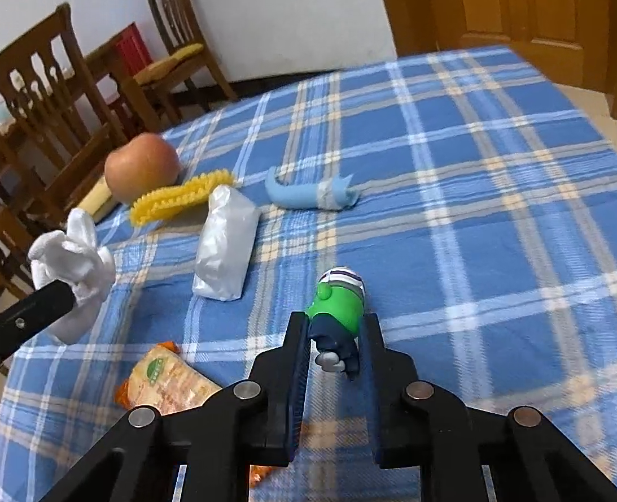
**Question:** Which is the closer of the two, the surface at (364, 177) or the surface at (615, 273)?
**Answer:** surface at (615, 273)

**Question:** Verify: the surface at (515, 57) has smaller depth from the camera than the surface at (438, 310). True or false?
**Answer:** False.

**Question:** Figure out the depth difference between the surface at (131, 311) and the closer surface at (259, 427)
[centimetres] Number only.
**Answer:** 15.6

**Question:** Depth reading at the surface at (339, 92)? [centimetres] Number only.
**Answer:** 33.0

**Question:** Roughly how far is the surface at (339, 92) from the surface at (615, 273) in the actual scene? [centimetres] Number only.
**Answer:** 29.7

